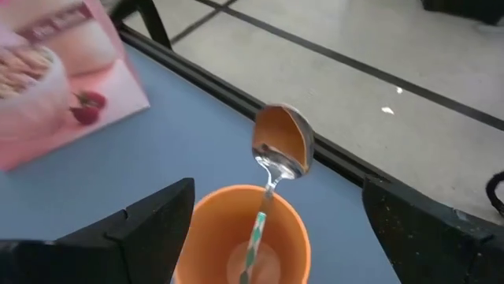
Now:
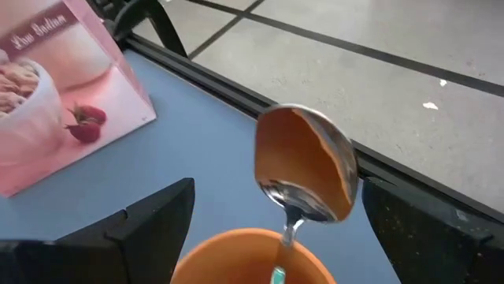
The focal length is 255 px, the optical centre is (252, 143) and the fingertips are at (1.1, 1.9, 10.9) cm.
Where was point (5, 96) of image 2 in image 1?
[18, 78]
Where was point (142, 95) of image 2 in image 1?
[139, 84]
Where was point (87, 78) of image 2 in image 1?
[95, 67]
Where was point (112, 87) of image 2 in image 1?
[115, 77]
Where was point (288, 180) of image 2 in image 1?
[273, 146]
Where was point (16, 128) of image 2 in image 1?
[23, 107]
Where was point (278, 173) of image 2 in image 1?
[268, 142]
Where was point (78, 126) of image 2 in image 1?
[80, 109]
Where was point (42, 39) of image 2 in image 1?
[60, 31]
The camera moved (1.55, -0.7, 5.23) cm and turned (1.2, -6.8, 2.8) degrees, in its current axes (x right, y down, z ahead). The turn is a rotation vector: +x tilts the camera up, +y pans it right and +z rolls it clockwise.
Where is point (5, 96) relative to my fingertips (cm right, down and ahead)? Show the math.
Same point in image 1: (18, 78)
Lens distortion: small
With the camera's turn undone = (18, 78) rotated by (-1.2, 6.8, -2.8) degrees = (67, 99)
Parallax in x = 67 - 5 = 62 px
Pixels from centre = 67 - 252 = -185 px
Depth = (focal length * move right - pixels from centre * move ahead) / parallax = (255 * 1.55 - (-185) * 5.23) / 62 = (395.25 - (-967.55)) / 62 = 1362.8 / 62 = 22.0 cm
Right of the camera ≈ -21.6 cm
Down from the camera ≈ -4.1 cm
From the fingertips = (right, down, depth) - fingertips = (-21.6, -4.1, 22.0) - (1.1, 1.9, 10.9) = (-22.7, -6.0, 11.1) cm
Would the fingertips close on that exact spot? no
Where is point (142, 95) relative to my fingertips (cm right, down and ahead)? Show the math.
Same point in image 1: (139, 84)
Lens distortion: small
With the camera's turn undone = (139, 84) rotated by (-1.2, 6.8, -2.8) degrees = (171, 97)
Parallax in x = 171 - 142 = 29 px
Pixels from centre = 171 - 252 = -81 px
Depth = (focal length * move right - pixels from centre * move ahead) / parallax = (255 * 1.55 - (-81) * 5.23) / 29 = (395.25 - (-423.63)) / 29 = 818.88 / 29 = 28.2 cm
Right of the camera ≈ -12.3 cm
Down from the camera ≈ -5.4 cm
From the fingertips = (right, down, depth) - fingertips = (-12.3, -5.4, 28.2) - (1.1, 1.9, 10.9) = (-13.4, -7.3, 17.3) cm
Would the fingertips close on that exact spot? no
